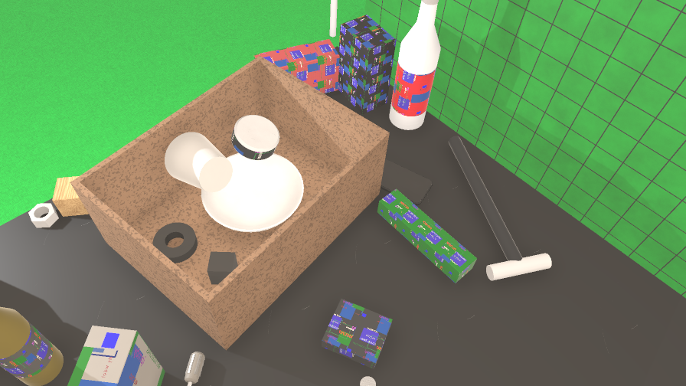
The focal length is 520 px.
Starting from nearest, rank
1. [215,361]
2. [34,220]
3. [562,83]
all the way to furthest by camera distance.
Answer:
[215,361]
[34,220]
[562,83]

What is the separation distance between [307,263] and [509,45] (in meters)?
0.577

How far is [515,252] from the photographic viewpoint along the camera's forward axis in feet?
2.959

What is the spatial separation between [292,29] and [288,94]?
142.6 cm

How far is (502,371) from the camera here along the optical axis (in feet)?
2.623

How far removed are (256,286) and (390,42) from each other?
0.547 m

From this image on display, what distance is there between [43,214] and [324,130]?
0.530 meters

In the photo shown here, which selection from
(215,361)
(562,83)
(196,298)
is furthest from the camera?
(562,83)

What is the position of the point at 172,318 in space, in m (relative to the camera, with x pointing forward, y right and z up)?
(0.827, -0.272, -0.200)

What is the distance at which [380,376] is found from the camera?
78.7 cm

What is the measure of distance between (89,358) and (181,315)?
8.24 inches

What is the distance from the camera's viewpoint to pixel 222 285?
68.0 centimetres

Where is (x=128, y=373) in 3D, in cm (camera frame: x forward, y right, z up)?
(63.8, -26.5, -22.3)

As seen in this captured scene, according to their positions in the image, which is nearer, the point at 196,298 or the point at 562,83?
the point at 196,298

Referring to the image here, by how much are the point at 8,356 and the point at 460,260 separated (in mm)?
669

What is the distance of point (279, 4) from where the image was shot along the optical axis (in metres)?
2.396

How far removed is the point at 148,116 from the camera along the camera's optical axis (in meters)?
1.925

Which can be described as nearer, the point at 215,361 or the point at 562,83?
the point at 215,361

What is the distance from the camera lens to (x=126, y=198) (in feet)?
2.863

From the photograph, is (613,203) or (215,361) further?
(613,203)

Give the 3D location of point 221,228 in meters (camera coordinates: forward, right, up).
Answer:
(0.930, -0.218, -0.064)

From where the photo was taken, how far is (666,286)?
0.903 metres

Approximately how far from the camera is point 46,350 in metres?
0.727
